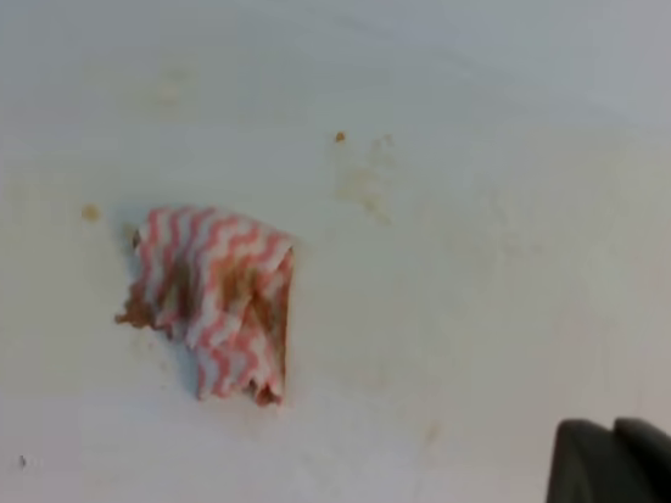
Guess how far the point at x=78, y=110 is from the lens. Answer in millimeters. The distance between the lens and the point at x=78, y=110 is 466 mm.
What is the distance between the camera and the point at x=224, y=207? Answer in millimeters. The image puts the point at x=224, y=207 at a depth of 434 mm.
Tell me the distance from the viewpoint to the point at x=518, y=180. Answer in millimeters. The distance from the camera to the point at x=518, y=180 is 487 mm.
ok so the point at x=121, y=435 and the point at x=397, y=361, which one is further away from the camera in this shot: Comparing the point at x=397, y=361 and the point at x=121, y=435, the more distant object is the point at x=397, y=361.
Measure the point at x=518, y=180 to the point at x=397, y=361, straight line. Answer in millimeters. The Euclidean distance from the point at x=518, y=180 to the point at x=397, y=361 measures 167 mm.
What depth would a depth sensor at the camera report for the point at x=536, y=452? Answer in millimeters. Looking through the camera, the point at x=536, y=452 is about 367 mm away.
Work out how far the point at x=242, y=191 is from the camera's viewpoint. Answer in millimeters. From the viewpoint of this photo, the point at x=242, y=191 is 444 mm away.
